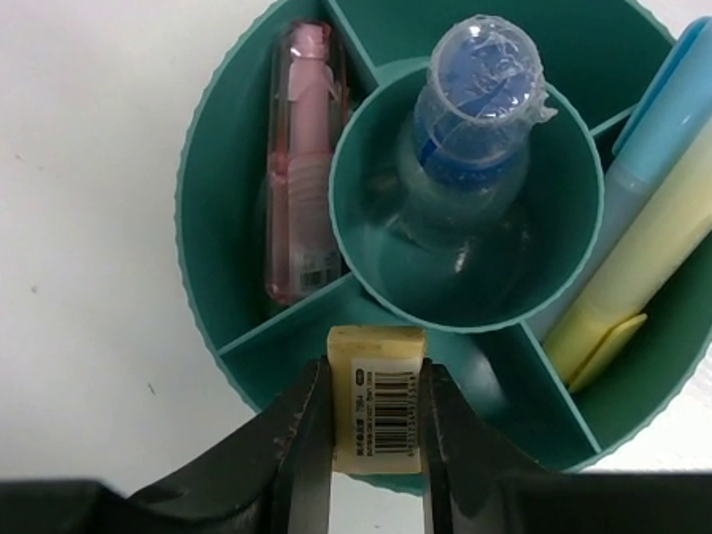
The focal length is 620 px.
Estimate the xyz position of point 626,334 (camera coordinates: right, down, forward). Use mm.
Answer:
(81, 20, 180)

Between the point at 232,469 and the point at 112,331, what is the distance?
0.196 m

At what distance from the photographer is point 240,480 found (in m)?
0.080

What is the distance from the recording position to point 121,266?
265 mm

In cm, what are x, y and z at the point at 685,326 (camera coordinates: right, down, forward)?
(9.0, 1.6, 16.2)

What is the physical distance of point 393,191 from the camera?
15.4 centimetres

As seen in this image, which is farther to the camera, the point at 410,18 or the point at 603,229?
the point at 410,18

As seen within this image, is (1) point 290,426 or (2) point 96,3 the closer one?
(1) point 290,426

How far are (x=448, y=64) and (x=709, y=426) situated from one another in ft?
0.703

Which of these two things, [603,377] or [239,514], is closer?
[239,514]

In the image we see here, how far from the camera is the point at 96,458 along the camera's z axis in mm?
257

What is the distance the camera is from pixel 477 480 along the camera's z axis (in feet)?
0.252

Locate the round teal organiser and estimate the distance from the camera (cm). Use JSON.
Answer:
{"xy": [695, 317], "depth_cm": 16.0}

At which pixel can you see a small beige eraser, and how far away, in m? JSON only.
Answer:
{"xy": [375, 417], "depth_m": 0.136}

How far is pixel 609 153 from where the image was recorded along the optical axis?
0.164 meters

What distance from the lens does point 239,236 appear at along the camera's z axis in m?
0.197

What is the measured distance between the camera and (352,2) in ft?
0.582

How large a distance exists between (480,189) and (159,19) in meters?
0.198

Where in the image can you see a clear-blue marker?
(472, 110)

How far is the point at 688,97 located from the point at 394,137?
6.8 centimetres
